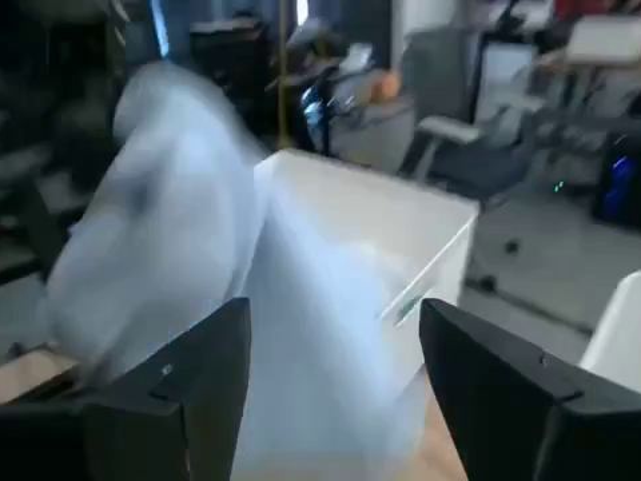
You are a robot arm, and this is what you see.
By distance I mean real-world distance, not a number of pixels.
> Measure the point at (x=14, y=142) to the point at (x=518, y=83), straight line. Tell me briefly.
3.10 m
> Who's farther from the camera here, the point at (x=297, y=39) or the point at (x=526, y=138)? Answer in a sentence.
The point at (x=297, y=39) is further.
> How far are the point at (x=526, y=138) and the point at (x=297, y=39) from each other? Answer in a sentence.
I'd say 1.66 m.
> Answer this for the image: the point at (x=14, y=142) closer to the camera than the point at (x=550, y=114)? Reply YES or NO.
YES
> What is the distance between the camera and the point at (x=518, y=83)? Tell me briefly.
Roughly 2.81 m from the viewpoint.
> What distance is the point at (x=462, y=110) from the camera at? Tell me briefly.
Close to 2.38 m.
